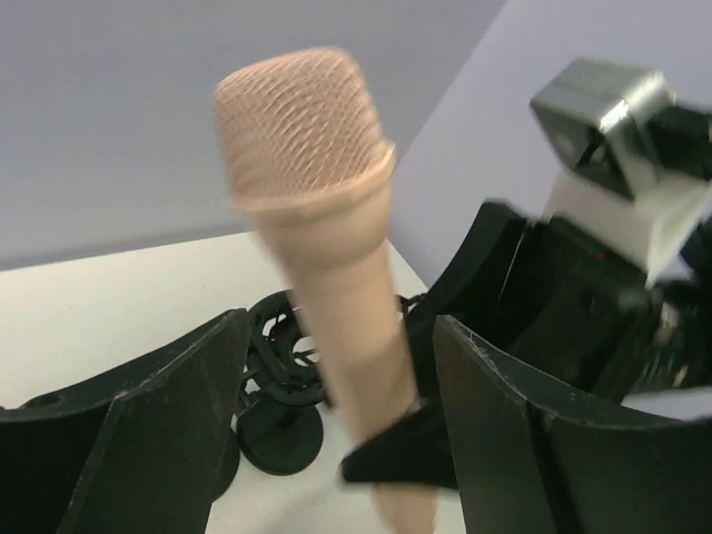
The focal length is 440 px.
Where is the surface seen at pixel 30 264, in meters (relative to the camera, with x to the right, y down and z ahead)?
(-0.419, -0.010, 0.560)

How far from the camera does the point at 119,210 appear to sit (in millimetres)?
581

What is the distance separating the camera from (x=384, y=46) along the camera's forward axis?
0.636 meters

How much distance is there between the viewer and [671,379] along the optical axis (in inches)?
7.20

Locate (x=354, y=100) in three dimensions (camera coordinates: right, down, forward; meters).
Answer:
(0.000, -0.043, 0.109)

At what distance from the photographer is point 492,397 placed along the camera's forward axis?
8.6cm

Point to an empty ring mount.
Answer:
(280, 348)

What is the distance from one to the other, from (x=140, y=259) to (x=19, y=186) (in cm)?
18.9

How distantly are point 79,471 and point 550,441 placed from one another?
6.6 cm

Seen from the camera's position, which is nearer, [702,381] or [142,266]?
[702,381]

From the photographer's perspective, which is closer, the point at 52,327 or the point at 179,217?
the point at 52,327

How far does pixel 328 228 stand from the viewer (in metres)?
0.117

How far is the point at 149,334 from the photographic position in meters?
0.568

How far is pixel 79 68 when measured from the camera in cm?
41.2

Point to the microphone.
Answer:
(324, 189)

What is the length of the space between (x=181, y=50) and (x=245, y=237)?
0.352 m

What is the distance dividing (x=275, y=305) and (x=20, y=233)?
35.8cm

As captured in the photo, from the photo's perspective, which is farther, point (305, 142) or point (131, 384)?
point (305, 142)

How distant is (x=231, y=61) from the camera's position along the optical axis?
1.657 ft
